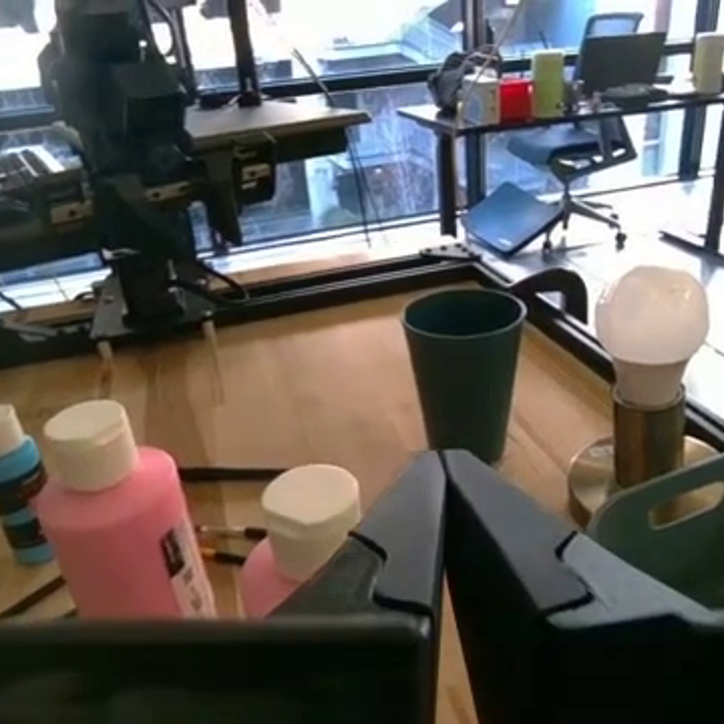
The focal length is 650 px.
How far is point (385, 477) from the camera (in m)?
0.45
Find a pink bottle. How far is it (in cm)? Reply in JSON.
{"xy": [109, 501], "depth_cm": 22.5}
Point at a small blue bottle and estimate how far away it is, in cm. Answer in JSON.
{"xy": [7, 455], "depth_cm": 36.8}
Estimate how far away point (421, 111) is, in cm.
266.7
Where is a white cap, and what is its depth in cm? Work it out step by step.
Location: (91, 451)
Opposite edges: (80, 405), (101, 489)
Apparent size = sqrt((101 - 80)^2 + (489 - 405)^2) = 87 px
Real size: about 3.1 cm
Distance = focal length * real size / apparent size = 650 * 3.1 / 87 = 23.2 cm
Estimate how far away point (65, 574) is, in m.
0.23
